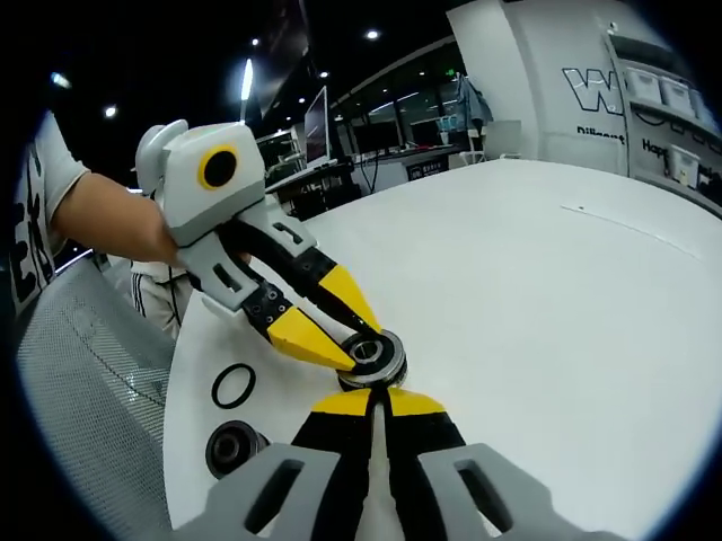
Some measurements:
If you measured from the camera, would point (287, 133) or the held wheel at (373, 354) be closer? Answer in a sentence.

The held wheel at (373, 354) sits closer.

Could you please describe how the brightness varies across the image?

Bright table, dark ceiling and corners

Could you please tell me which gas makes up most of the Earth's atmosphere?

Nitrogen

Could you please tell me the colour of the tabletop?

White

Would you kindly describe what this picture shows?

Two grippers with yellow-tipped fingers hold a round metal part over a white table, with a black ring and another dark round part lying nearby in an office-like room.

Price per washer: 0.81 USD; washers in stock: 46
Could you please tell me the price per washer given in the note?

The price per washer is 0.81 USD.

